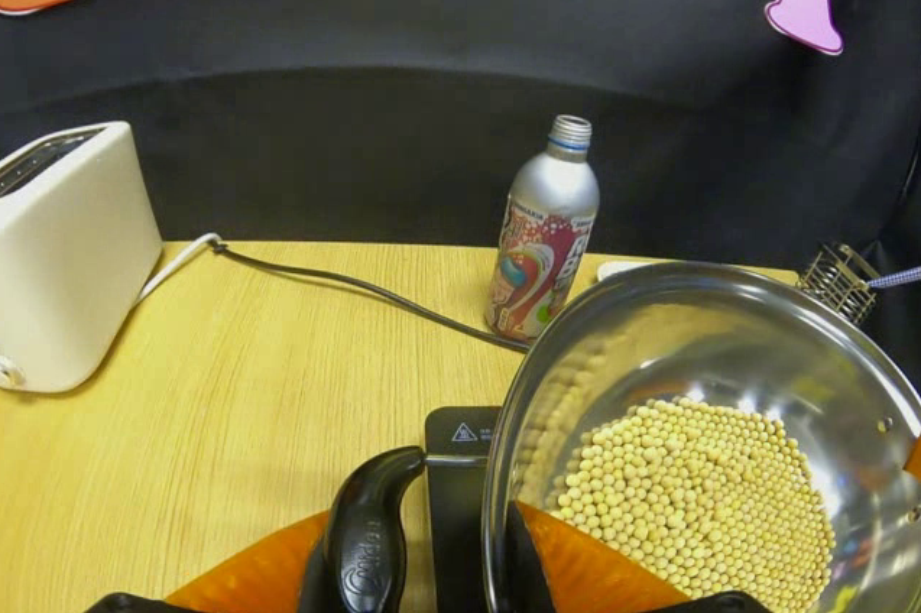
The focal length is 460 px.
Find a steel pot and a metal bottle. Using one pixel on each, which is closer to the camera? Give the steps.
Steel pot: at (748, 353), depth: about 21.3 cm
Metal bottle: at (542, 230), depth: about 27.5 cm
Depths: 21.3 < 27.5
Answer: steel pot
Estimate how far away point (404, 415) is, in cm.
28.3
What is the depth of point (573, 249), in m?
0.287
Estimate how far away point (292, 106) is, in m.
0.429
